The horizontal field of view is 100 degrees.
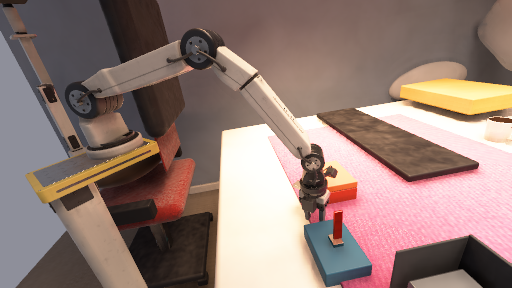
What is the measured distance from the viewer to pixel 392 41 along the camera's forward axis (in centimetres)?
183.3

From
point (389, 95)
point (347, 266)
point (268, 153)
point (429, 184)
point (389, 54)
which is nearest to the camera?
point (347, 266)

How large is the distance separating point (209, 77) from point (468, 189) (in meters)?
1.641

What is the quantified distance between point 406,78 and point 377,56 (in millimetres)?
340

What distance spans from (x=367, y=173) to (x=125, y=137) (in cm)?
78.4

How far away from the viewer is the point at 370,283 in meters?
0.441

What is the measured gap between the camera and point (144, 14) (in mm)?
903

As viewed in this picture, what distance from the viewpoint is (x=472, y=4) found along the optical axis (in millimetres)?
1801

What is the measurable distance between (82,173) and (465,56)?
9.356ft

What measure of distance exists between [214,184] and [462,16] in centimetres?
260.8

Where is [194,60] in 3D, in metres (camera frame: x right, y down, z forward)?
(-0.123, -0.167, 0.435)

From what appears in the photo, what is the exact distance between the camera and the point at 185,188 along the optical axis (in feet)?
4.011

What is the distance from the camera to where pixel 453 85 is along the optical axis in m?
1.259

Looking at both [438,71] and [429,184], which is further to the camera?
[438,71]

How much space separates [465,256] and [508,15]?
2.227 metres

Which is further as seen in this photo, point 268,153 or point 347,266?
point 268,153

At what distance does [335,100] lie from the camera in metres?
1.970

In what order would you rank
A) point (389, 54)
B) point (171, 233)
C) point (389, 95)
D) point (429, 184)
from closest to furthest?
point (429, 184) < point (171, 233) < point (389, 54) < point (389, 95)

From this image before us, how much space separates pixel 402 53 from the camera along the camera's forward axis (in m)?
1.883

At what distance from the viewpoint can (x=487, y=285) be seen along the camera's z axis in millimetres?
356

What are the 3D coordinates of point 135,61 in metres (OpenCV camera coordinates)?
(-0.249, -0.171, 0.450)

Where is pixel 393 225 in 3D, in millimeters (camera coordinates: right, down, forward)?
(356, 211, 564)
